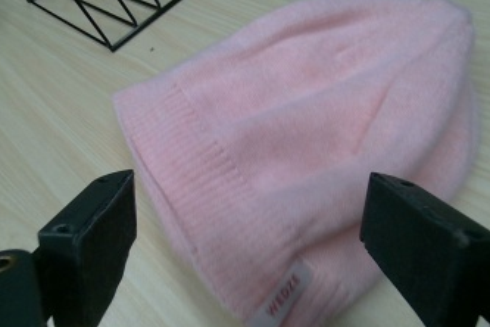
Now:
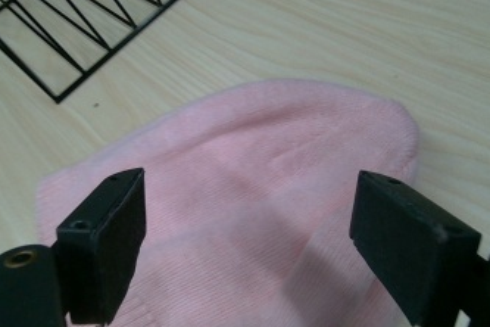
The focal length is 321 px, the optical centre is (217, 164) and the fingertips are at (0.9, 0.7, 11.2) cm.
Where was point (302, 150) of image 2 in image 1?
[363, 45]
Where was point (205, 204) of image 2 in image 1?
[279, 92]
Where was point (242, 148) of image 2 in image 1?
[310, 45]
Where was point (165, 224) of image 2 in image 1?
[246, 107]
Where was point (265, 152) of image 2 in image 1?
[331, 48]
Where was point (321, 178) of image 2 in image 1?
[381, 65]
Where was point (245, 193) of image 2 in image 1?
[315, 81]
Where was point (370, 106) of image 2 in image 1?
[420, 4]
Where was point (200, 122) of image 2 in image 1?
[272, 27]
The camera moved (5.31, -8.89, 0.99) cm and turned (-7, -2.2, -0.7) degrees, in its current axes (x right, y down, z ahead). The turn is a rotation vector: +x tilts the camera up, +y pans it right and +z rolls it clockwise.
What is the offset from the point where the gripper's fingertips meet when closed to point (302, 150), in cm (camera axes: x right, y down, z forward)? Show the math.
Match in image 1: (363, 45)
Lens distortion: small
Without the rotation = (363, 45) rotated by (7, 2.2, 0.7) degrees = (389, -3)
Parallax in y = -3 - 150 = -153 px
Pixels from centre = -3 - 164 = -167 px
Depth = (focal length * move down - pixels from centre * move ahead) / parallax = (321 * (-8.89) - (-167) * 0.99) / (-153) = (-2853.69 - (-165.33)) / (-153) = -2688.36 / (-153) = 17.6 cm
Right of the camera = (x - centre x) * depth / focal length = (302 - 217) * 17.6 / 321 = 4.7 cm
Down from the camera = (y - centre y) * depth / focal length = (150 - 164) * 17.6 / 321 = -0.8 cm
Offset = (right, down, depth) - fingertips = (4.7, -0.8, 17.6) - (0.9, 0.7, 11.2) = (3.8, -1.5, 6.4) cm
Between the fingers? no
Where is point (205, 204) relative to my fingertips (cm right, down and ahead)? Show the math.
Match in image 1: (279, 92)
Lens distortion: small
Without the rotation = (279, 92) rotated by (7, 2.2, 0.7) degrees = (296, 50)
Parallax in y = 50 - 204 = -154 px
Pixels from centre = 50 - 164 = -114 px
Depth = (focal length * move down - pixels from centre * move ahead) / parallax = (321 * (-8.89) - (-114) * 0.99) / (-154) = (-2853.69 - (-112.86)) / (-154) = -2740.83 / (-154) = 17.8 cm
Right of the camera = (x - centre x) * depth / focal length = (205 - 217) * 17.8 / 321 = -0.7 cm
Down from the camera = (y - centre y) * depth / focal length = (204 - 164) * 17.8 / 321 = 2.2 cm
Offset = (right, down, depth) - fingertips = (-0.7, 2.2, 17.8) - (0.9, 0.7, 11.2) = (-1.6, 1.5, 6.6) cm
Between the fingers? no
